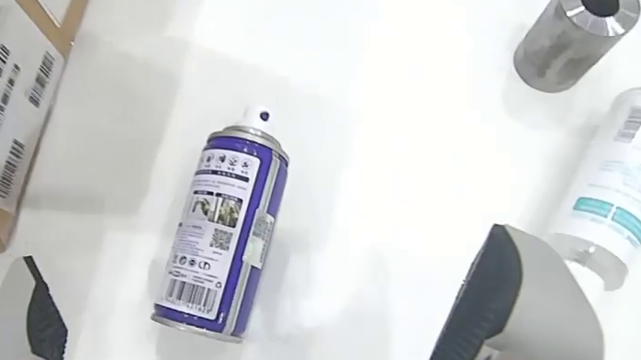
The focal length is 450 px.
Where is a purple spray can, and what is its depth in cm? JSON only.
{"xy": [221, 233], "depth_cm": 19.6}
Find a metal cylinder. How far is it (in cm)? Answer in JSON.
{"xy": [575, 30], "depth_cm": 20.1}
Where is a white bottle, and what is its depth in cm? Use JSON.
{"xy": [625, 178], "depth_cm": 19.5}
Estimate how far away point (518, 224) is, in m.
0.23
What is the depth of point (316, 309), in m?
0.23
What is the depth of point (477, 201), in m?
0.24
